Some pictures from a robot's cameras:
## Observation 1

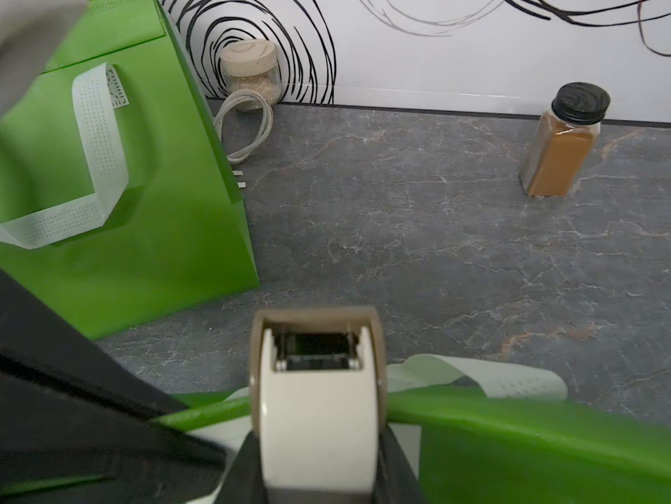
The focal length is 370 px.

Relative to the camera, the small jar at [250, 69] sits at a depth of 48.8 centimetres.
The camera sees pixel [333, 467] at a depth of 7.5 centimetres.
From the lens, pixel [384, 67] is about 51.8 centimetres away.
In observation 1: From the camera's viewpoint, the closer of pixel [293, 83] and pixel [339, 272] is pixel [339, 272].
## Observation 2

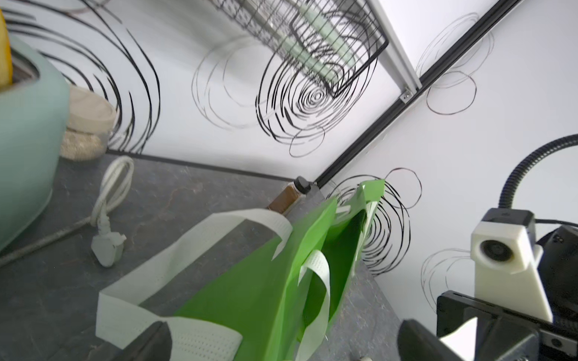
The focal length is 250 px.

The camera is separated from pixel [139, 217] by 36.3 centimetres.
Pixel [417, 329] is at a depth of 8.4 centimetres.
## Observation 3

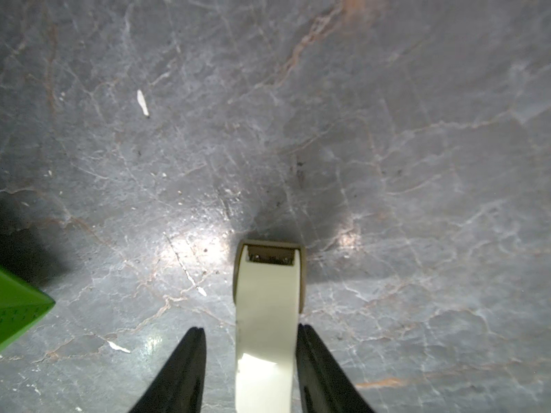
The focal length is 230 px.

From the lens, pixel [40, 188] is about 10.5 centimetres away.
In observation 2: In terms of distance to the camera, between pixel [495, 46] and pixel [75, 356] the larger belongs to pixel [495, 46].
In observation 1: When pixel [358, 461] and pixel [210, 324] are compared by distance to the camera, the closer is pixel [358, 461].
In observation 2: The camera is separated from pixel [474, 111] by 70.1 centimetres.
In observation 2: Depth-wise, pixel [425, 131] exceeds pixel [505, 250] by 57.2 centimetres.
